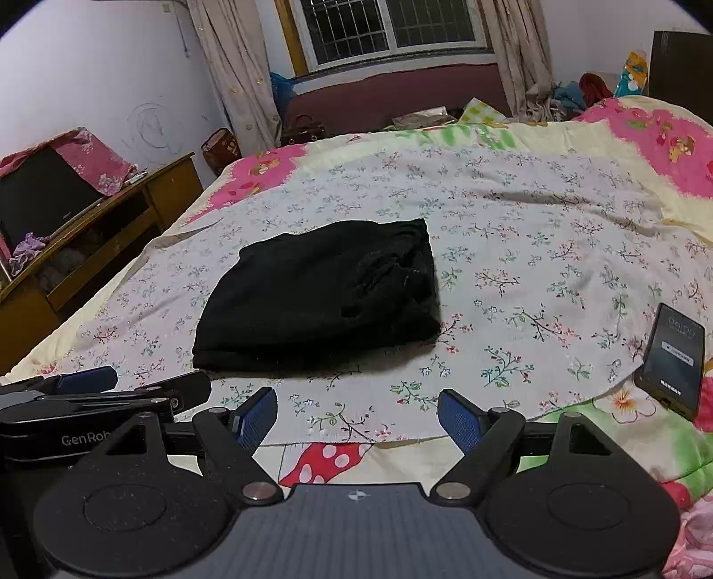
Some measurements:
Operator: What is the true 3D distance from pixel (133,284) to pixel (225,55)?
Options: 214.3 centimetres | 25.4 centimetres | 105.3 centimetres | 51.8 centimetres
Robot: 214.3 centimetres
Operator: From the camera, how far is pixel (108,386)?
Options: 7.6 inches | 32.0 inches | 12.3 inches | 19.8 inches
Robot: 7.6 inches
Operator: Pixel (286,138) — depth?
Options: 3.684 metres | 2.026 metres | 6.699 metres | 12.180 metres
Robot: 2.026 metres
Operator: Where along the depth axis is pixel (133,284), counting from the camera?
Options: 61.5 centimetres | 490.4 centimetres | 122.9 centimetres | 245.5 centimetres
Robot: 61.5 centimetres
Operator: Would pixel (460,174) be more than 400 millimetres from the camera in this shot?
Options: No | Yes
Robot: Yes
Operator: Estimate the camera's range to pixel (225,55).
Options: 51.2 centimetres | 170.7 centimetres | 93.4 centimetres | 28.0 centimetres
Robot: 170.7 centimetres
